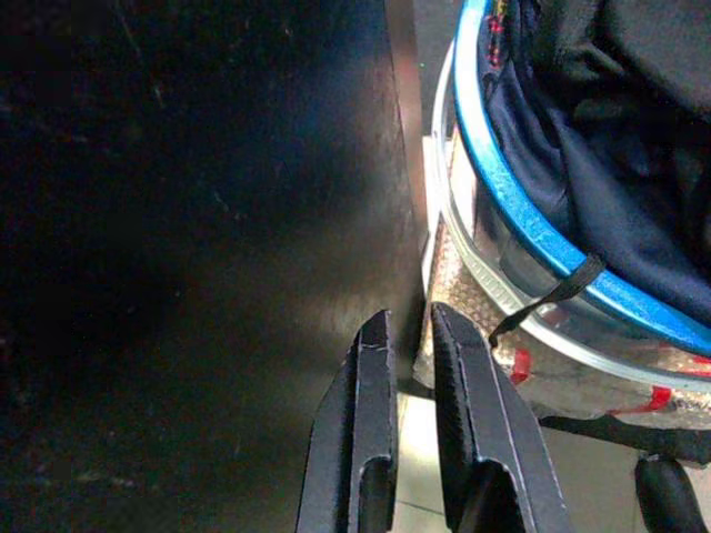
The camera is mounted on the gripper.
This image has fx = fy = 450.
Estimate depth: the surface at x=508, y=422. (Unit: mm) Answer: About 72 millimeters.
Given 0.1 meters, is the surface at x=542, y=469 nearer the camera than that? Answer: yes
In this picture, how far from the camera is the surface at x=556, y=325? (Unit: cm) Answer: 30.9 centimeters.
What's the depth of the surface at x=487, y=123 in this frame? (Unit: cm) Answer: I'd estimate 22.7 centimeters.
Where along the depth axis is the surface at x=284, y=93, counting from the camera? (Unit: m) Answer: 0.147 meters.
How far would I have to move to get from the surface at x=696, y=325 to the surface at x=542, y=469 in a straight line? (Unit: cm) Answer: 15.9 centimeters or so.
